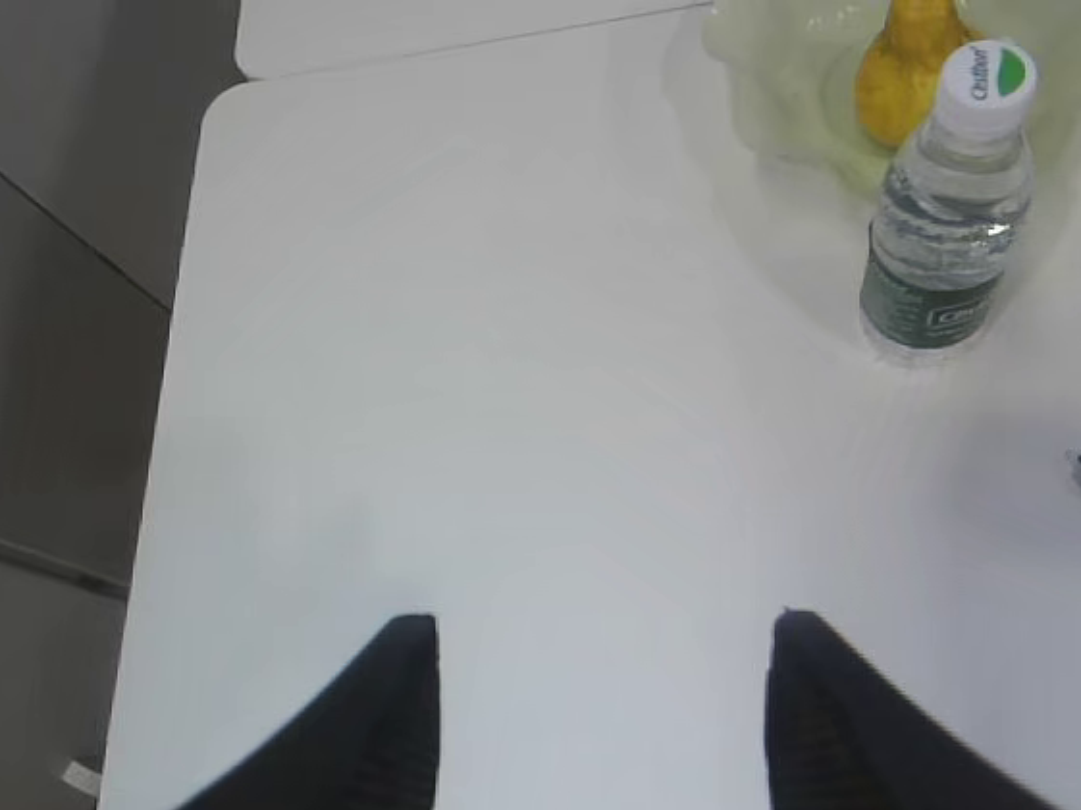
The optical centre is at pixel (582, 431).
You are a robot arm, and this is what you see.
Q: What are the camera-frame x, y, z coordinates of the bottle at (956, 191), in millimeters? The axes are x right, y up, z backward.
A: (141, 91, -362)
